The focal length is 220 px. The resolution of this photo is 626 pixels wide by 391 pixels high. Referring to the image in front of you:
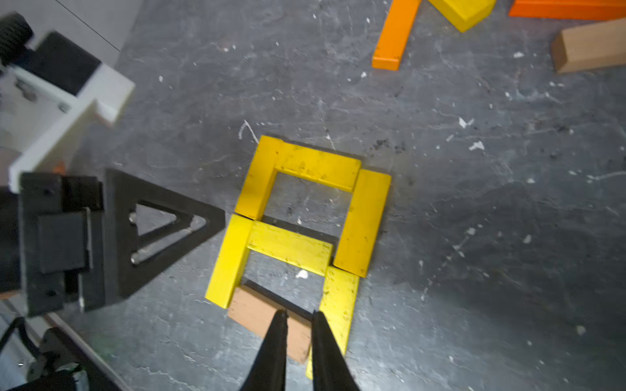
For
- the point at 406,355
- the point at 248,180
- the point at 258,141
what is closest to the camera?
the point at 406,355

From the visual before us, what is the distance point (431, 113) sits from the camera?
0.215 metres

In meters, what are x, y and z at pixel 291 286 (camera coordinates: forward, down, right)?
(0.224, 0.087, -0.011)

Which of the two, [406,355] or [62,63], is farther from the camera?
[406,355]

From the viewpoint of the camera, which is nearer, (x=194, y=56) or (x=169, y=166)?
(x=169, y=166)

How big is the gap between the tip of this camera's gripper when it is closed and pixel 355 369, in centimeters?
3.6

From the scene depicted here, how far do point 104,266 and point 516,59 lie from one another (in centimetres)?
34.7

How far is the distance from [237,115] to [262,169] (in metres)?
0.096

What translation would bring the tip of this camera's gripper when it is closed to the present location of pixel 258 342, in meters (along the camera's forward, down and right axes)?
(0.128, 0.089, -0.045)

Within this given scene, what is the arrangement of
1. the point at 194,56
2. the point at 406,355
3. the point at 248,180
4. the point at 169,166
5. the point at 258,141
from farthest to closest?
the point at 194,56, the point at 169,166, the point at 258,141, the point at 248,180, the point at 406,355

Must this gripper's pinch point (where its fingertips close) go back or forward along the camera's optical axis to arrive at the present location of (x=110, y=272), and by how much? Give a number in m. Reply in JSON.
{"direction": "forward", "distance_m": 0.018}

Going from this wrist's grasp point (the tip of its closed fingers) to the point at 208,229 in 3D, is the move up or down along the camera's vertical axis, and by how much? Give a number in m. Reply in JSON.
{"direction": "up", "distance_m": 0.027}

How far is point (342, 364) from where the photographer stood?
0.066m

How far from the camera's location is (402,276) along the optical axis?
0.638 ft

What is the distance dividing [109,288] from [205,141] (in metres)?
0.223

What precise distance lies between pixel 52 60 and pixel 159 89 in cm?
26.5

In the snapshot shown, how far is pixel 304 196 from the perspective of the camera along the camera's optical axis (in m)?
0.240

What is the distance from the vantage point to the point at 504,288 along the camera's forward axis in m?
0.171

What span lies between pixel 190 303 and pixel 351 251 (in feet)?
0.647

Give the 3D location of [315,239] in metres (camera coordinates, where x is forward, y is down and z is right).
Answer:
(0.212, 0.040, 0.014)

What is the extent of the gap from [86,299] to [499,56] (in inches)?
13.88

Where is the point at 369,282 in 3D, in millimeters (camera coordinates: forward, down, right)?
(202, 75, 62)

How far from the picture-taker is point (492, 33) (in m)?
0.213

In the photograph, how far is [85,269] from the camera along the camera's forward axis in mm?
114

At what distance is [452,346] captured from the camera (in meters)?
0.173

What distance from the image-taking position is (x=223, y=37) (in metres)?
0.335
